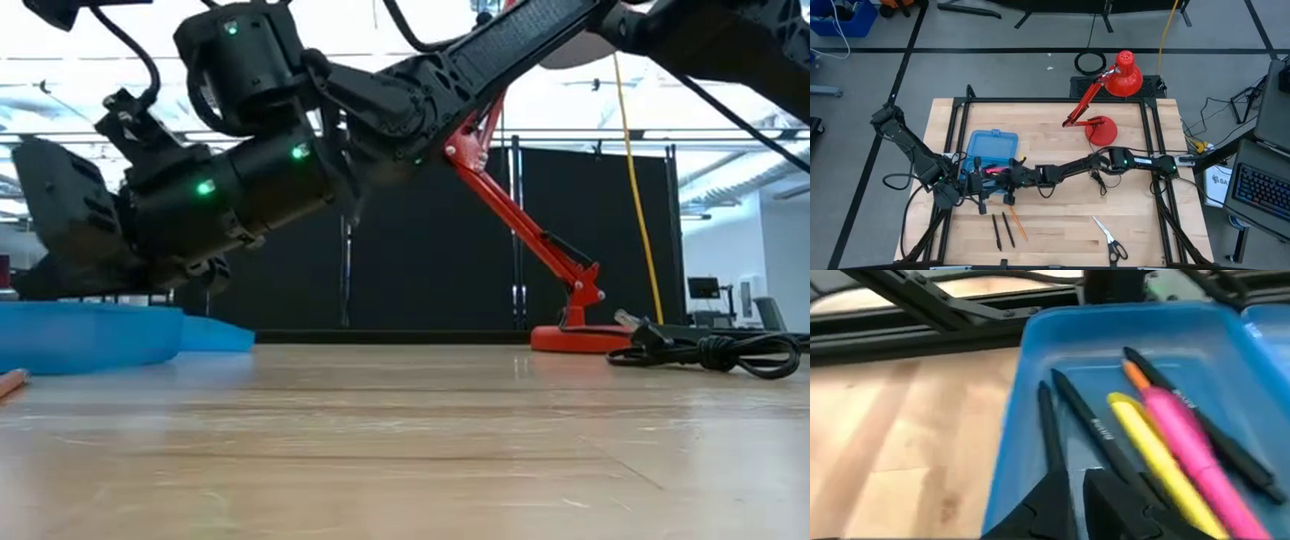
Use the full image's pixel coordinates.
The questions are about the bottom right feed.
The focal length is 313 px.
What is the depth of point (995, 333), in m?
0.260
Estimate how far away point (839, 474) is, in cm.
18.6
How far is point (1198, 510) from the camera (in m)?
0.132
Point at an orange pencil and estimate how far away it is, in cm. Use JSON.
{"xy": [1132, 370], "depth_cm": 21.6}
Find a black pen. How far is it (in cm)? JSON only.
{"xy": [1046, 436], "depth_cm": 18.0}
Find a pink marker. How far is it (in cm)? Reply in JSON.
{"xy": [1194, 445], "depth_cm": 15.6}
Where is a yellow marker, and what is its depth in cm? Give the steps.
Position in the image: (1155, 454)
Endpoints: (1152, 476), (1176, 461)
Span in pixels = sqrt((1176 - 1152)^2 + (476 - 461)^2) = 28 px
True span: about 1.4 cm
Distance from the camera = focal length * true span / span in pixels = 313 * 1.4 / 28 = 15.7 cm
